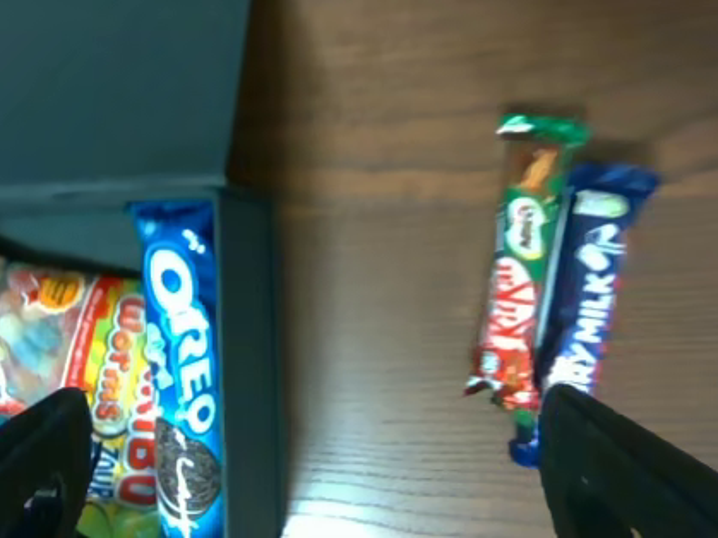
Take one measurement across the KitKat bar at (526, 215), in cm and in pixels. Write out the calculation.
True size: about 12.9 cm
Edges: (493, 391), (546, 117)
Size in the image = sqrt((546 - 493)^2 + (391 - 117)^2) = 279 px
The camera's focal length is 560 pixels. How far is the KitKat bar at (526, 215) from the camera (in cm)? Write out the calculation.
Depth = focal length * true size / size in the image = 560 * 12.9 / 279 = 25.9 cm
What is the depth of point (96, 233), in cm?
31.4
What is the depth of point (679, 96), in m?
0.261
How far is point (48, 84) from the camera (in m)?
0.262
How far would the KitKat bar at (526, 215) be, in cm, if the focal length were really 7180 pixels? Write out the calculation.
Depth = focal length * true size / size in the image = 7180 * 12.9 / 279 = 332.0 cm
